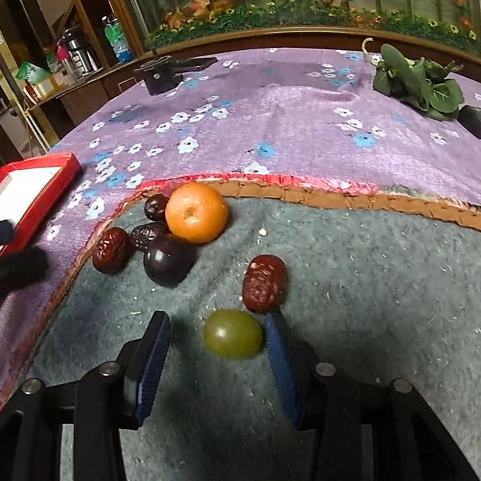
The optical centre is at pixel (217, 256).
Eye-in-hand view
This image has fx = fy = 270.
Q1. What is the 3D position of the red date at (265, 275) relative to the camera, given as x, y, z in centimeters with axes x right, y down, z forward?
A1. (2.3, 1.1, 12.2)

